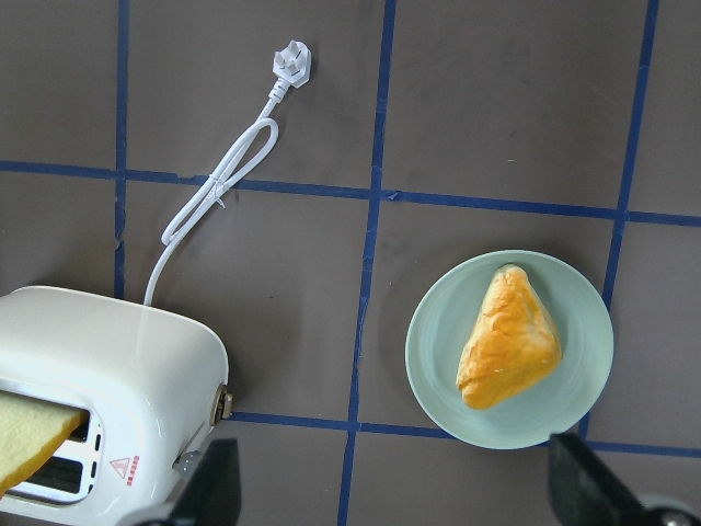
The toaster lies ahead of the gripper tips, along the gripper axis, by 9 inches.
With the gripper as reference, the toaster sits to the left.
